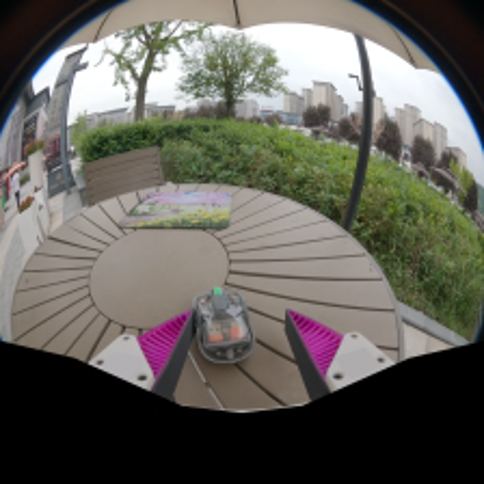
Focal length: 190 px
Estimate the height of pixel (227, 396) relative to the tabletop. 0.0cm
